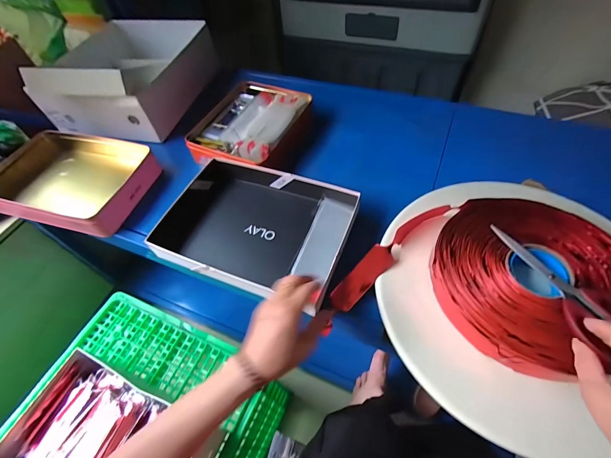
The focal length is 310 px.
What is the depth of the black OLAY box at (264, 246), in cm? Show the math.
Endpoints: (175, 200), (337, 261)
Real span: about 31.5 cm
Span in pixels = sqrt((337 - 175)^2 + (261 - 200)^2) = 173 px
Depth = focal length * real span / span in pixels = 310 * 31.5 / 173 = 56.4 cm
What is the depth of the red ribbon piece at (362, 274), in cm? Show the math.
Endpoints: (390, 247), (332, 307)
Real span: about 12.8 cm
Span in pixels = sqrt((390 - 332)^2 + (307 - 247)^2) = 83 px
Depth = focal length * real span / span in pixels = 310 * 12.8 / 83 = 47.8 cm
